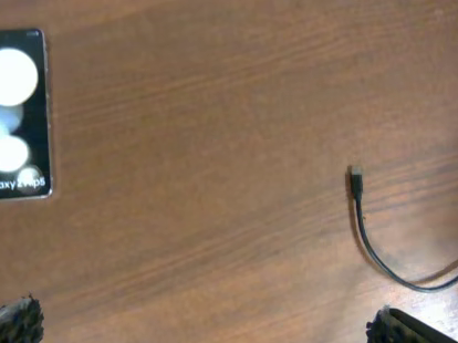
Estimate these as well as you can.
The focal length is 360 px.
To get the tool pointing straight at the phone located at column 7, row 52, which way do I go and by how much? Give it in millimeters. Answer: 202 to the left, then 46 up
What's the approach distance from the fingertips to the phone? Give it in millimeters. Number only. Answer: 305
